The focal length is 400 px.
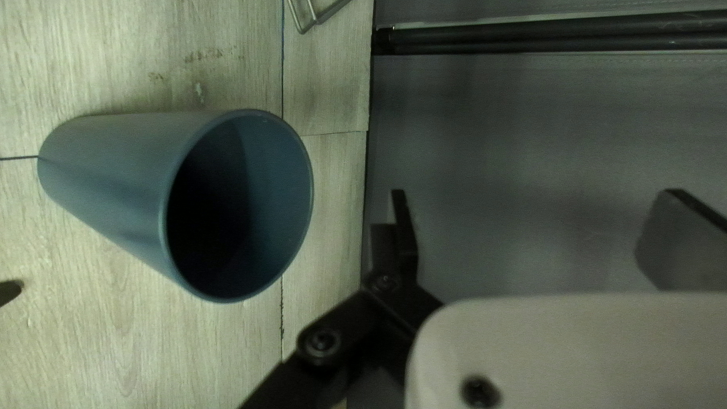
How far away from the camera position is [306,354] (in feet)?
0.31

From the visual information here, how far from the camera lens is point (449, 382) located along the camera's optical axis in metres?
0.07

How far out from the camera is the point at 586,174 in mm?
465

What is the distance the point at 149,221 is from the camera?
0.15 m

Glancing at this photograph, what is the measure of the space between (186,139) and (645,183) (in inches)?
18.39

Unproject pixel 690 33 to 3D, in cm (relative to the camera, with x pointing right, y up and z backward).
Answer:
(33.2, 16.7, -40.6)

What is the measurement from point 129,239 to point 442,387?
0.15 meters

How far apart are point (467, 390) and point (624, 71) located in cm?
49.1

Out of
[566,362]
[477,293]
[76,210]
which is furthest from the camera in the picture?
[477,293]

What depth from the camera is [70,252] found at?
0.26 m

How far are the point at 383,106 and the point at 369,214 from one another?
0.16m

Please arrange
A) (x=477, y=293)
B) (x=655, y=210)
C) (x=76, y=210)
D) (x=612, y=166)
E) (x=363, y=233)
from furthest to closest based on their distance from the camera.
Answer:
(x=363, y=233) > (x=477, y=293) > (x=612, y=166) > (x=76, y=210) > (x=655, y=210)

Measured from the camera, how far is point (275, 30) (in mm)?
372

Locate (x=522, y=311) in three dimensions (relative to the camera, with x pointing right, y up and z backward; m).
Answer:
(0.032, -0.022, -0.079)

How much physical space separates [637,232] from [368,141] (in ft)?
1.16

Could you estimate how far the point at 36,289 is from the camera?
251 millimetres

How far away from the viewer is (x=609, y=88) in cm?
44.8

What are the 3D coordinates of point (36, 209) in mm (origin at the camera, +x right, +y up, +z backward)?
(-192, -5, -243)

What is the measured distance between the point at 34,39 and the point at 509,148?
1.520 ft

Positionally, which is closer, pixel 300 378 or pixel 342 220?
pixel 300 378

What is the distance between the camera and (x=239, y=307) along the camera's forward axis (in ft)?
1.31

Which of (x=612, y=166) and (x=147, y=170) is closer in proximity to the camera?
(x=147, y=170)

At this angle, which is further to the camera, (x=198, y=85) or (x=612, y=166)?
(x=612, y=166)
